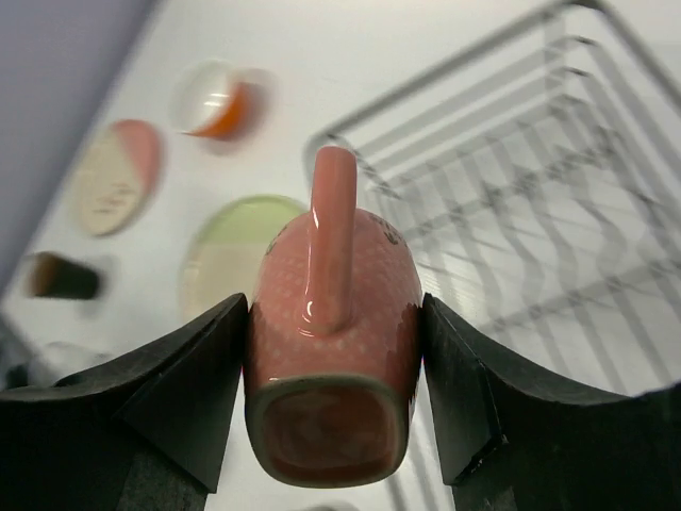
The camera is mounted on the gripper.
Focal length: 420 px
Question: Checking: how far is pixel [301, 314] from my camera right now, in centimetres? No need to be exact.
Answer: About 11 cm.

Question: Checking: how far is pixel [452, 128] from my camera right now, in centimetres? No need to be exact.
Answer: About 45 cm.

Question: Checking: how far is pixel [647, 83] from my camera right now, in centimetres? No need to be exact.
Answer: About 37 cm.

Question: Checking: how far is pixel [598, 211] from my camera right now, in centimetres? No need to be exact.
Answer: About 36 cm.

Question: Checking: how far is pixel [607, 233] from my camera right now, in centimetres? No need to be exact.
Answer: About 35 cm.

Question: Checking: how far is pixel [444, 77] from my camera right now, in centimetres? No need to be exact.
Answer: About 47 cm.

